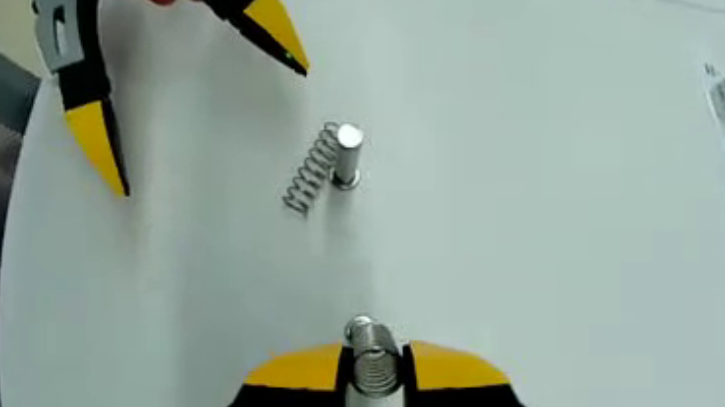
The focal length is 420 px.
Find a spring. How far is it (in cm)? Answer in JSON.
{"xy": [315, 170], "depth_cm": 23.0}
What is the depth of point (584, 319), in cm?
21.6
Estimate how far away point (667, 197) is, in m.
0.255
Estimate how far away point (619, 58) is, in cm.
29.8
